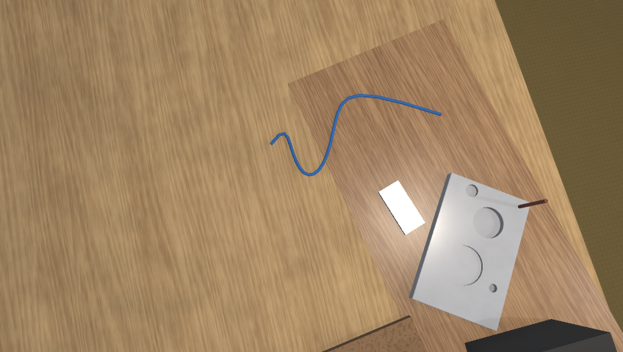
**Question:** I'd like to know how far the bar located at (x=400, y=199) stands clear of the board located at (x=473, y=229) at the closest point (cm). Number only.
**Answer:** 1.2

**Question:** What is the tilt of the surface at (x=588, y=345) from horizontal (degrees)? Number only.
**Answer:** 0

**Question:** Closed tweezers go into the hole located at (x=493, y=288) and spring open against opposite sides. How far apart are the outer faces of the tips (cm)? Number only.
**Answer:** 1.2

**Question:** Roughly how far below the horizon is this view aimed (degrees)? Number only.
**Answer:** 78

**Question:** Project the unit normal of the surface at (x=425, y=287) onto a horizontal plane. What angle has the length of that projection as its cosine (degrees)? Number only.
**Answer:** 90

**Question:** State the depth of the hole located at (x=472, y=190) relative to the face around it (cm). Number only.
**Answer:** 0.6

